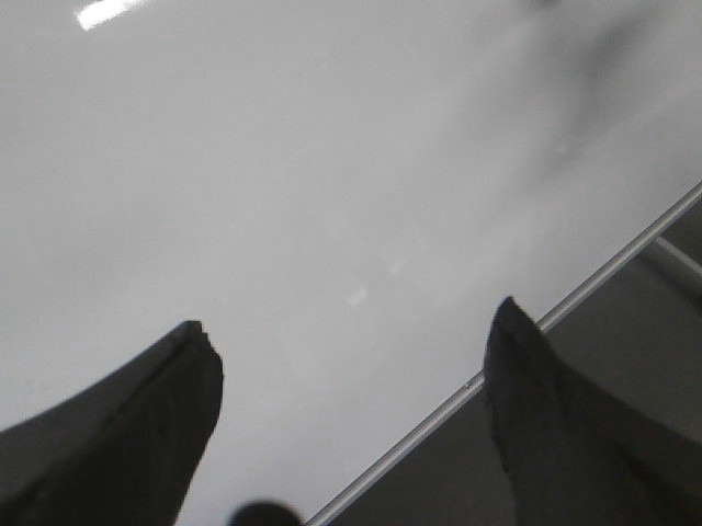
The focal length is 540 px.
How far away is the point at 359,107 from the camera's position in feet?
1.202

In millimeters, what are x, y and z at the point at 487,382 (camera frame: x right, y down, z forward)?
(28, 30, 113)

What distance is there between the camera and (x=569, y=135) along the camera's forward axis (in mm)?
453

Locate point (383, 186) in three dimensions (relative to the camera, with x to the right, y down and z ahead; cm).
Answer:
(2.3, -3.8, 39.2)

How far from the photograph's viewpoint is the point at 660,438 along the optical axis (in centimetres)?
7.2

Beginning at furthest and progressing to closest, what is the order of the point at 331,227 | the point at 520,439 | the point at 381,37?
the point at 331,227
the point at 381,37
the point at 520,439

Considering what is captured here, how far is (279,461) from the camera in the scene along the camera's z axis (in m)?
0.426

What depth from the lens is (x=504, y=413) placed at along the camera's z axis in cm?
10.4

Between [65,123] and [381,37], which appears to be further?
[381,37]

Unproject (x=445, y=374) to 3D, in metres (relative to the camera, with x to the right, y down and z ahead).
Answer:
(0.083, 0.120, 0.477)

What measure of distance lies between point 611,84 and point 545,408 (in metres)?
0.441

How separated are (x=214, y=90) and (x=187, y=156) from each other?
0.140ft

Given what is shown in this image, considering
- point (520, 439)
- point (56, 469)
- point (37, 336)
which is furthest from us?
point (37, 336)

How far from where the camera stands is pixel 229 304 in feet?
1.202

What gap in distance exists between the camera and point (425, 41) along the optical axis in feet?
1.224

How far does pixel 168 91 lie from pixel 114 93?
1.13 inches

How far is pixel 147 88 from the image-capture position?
1.007 ft

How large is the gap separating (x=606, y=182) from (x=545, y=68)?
0.133 metres

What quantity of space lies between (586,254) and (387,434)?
0.248 metres

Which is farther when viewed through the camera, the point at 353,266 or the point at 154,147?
the point at 353,266

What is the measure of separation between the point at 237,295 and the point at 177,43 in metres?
0.163

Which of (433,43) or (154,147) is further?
(433,43)

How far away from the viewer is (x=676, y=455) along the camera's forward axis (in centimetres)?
6.9
